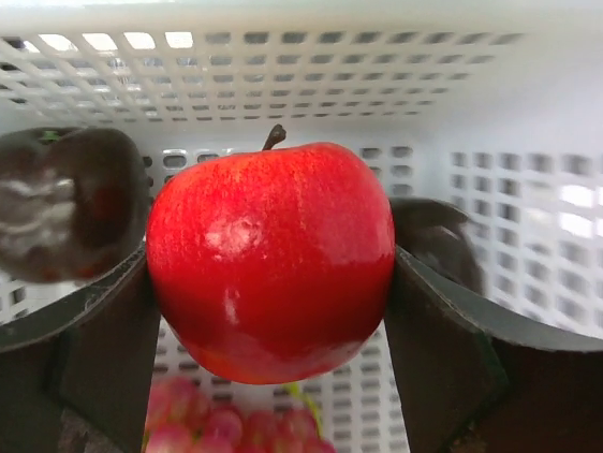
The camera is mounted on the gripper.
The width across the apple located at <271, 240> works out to 7.1 cm.
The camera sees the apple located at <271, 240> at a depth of 10.1 cm.
